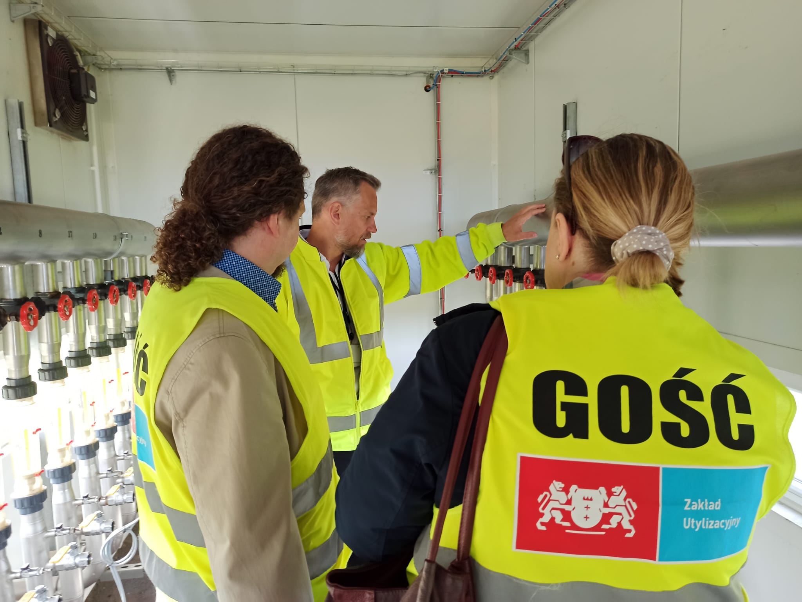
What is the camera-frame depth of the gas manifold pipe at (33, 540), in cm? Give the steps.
Opposite edges: (25, 489), (32, 589)
Real size across the line of sight ≈ 31.3 cm
Apparent size = √((32 − 25)² + (589 − 489)²) = 100 px
Focal length ≈ 500 px
Distance = focal length × real size ÷ apparent size = 500 × 31.3 ÷ 100 = 156.5 cm
